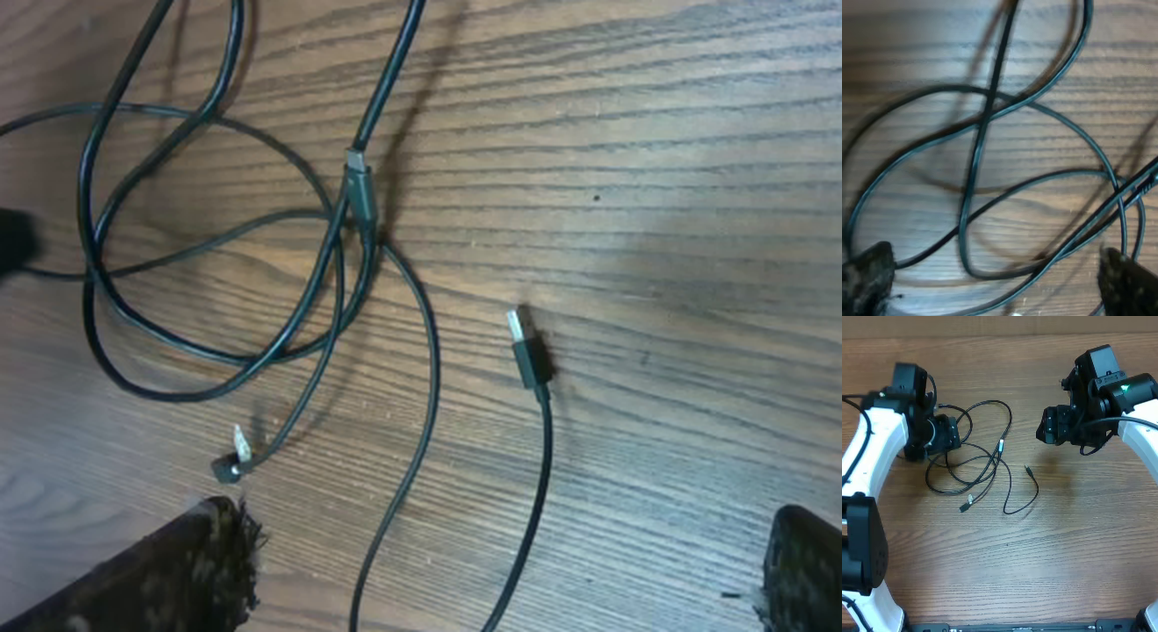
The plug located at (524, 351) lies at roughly 249 mm from the camera.
